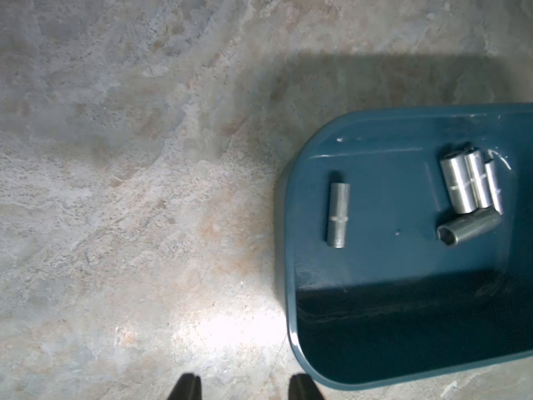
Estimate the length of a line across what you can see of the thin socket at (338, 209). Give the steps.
True size: about 4.8 cm
Opposite edges: (336, 247), (340, 183)
Size in pixels = sqrt((340 - 336)^2 + (247 - 183)^2) = 64 px
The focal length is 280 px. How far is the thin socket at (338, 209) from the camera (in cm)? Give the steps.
Depth = focal length * true size / size in pixels = 280 * 4.8 / 64 = 21.0 cm
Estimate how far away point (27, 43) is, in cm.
17.7
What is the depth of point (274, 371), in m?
0.24
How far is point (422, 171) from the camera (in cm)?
23.3
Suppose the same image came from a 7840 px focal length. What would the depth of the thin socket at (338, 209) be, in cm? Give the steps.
Depth = focal length * true size / size in pixels = 7840 * 4.8 / 64 = 588.0 cm
